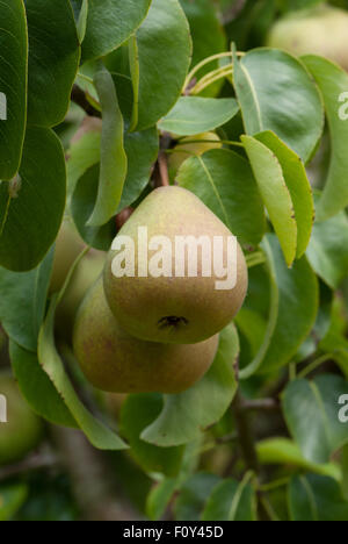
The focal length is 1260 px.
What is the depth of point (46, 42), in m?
0.583
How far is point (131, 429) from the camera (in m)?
0.849
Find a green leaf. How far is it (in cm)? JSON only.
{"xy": [109, 152], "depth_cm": 59.7}
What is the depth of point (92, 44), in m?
0.596
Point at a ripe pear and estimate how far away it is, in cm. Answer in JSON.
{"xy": [166, 287], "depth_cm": 57.2}
